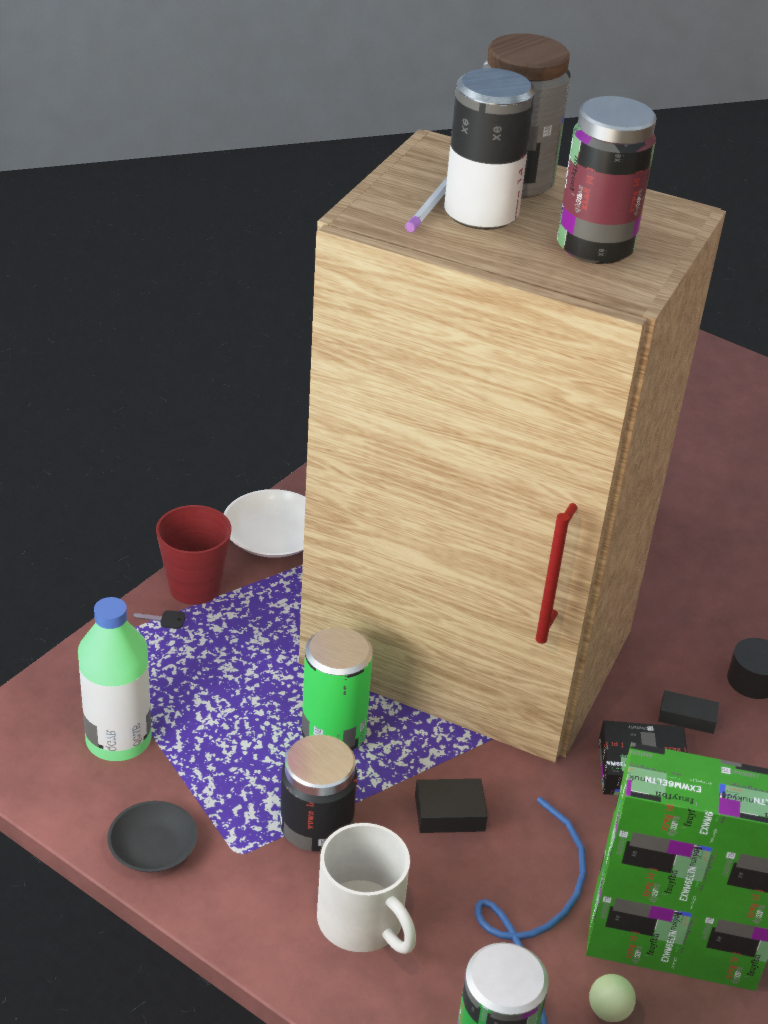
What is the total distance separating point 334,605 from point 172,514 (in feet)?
0.795

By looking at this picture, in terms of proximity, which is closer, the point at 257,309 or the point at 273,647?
the point at 273,647

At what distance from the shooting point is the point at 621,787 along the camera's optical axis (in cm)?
131.7

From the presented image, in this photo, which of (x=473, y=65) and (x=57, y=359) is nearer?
(x=57, y=359)

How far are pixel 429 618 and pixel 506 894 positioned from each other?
0.901 ft

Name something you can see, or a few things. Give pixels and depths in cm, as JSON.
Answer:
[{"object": "box", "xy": [686, 869], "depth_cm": 129.1}]

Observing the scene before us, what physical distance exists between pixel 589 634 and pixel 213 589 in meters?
0.456

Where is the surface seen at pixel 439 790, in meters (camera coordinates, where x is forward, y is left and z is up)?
(1.498, -0.054, -0.270)

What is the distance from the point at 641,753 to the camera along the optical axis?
1.288 metres

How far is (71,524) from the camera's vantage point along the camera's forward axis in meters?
2.869

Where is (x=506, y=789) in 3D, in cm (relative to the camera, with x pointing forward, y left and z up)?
(153.5, -12.2, -27.6)

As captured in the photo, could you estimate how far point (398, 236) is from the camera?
1321 mm

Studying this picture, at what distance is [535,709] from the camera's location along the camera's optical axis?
1531 mm

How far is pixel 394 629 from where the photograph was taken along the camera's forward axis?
1554 mm

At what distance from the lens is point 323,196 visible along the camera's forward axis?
3924mm

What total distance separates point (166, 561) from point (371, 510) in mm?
307

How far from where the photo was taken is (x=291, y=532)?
1.814m
